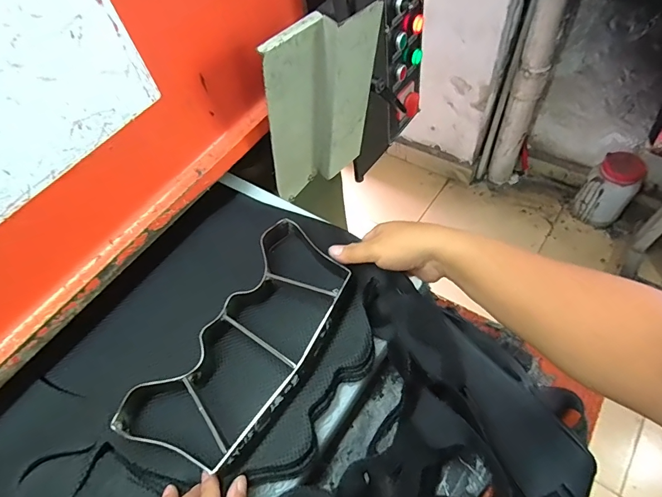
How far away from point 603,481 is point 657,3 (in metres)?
1.411

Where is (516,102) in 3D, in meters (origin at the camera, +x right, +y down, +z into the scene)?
(0.705, -0.557, 1.531)

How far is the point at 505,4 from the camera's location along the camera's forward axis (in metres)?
1.240

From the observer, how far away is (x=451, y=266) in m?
0.393

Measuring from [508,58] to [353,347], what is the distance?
138.1 cm

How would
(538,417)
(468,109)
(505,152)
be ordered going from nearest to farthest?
(538,417)
(468,109)
(505,152)

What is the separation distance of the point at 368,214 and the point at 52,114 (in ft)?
5.486

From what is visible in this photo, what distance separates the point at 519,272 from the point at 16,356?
1.666 feet

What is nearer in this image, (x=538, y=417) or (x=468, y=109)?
(x=538, y=417)

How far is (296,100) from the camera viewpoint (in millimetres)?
534

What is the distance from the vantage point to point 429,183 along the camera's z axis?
186.2 centimetres

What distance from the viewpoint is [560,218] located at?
175.4cm

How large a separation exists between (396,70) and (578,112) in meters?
1.221

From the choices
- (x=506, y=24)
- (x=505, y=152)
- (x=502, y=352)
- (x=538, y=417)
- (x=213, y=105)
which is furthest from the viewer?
(x=505, y=152)

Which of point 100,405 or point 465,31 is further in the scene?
point 465,31

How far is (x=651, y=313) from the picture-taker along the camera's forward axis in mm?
311

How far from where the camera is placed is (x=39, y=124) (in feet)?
1.185

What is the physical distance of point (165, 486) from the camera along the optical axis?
0.389 meters

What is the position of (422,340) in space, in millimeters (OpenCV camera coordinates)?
(98, 99, 431)

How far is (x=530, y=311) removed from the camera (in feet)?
1.171

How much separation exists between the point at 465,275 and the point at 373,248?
9.5cm

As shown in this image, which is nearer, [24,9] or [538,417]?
[24,9]

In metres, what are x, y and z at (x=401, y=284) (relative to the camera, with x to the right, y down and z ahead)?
(0.080, 0.041, 0.455)
